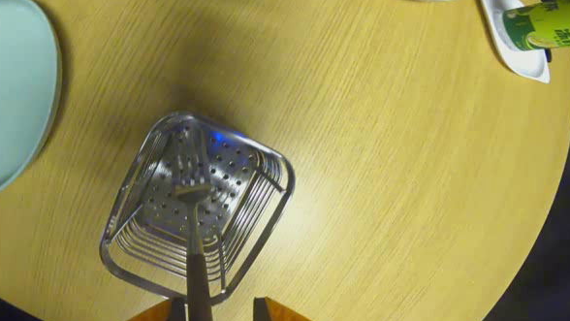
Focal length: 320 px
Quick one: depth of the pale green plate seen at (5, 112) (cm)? 19.7 centimetres, roughly.
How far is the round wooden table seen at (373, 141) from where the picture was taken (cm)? 27.2 centimetres.
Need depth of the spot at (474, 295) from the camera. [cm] Around 32.2 centimetres.
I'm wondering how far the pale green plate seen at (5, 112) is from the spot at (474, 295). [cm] About 56.8 centimetres apart.
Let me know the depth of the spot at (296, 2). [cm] That's 24.9 centimetres.
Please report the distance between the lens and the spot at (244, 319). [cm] Depth: 26.3 centimetres.
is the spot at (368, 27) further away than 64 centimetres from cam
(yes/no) No
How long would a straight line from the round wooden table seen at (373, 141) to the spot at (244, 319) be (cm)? approx 22.1 centimetres
